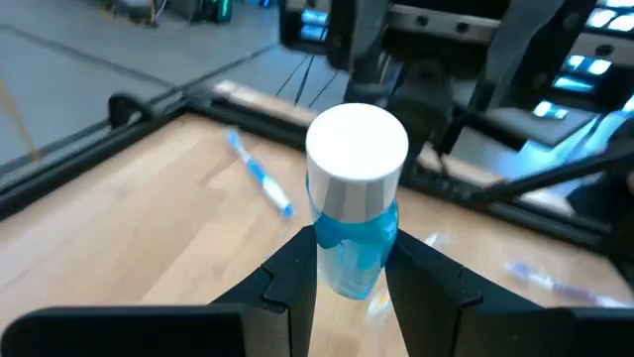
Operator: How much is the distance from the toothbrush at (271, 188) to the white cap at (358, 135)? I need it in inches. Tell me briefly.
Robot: The distance is about 13.9in.
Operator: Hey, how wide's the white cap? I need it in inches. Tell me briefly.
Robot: Close to 0.8in.
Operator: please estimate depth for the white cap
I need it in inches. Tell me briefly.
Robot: Roughly 2.8in from the viewpoint.
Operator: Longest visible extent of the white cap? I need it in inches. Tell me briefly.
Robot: Looks like 1.1in.
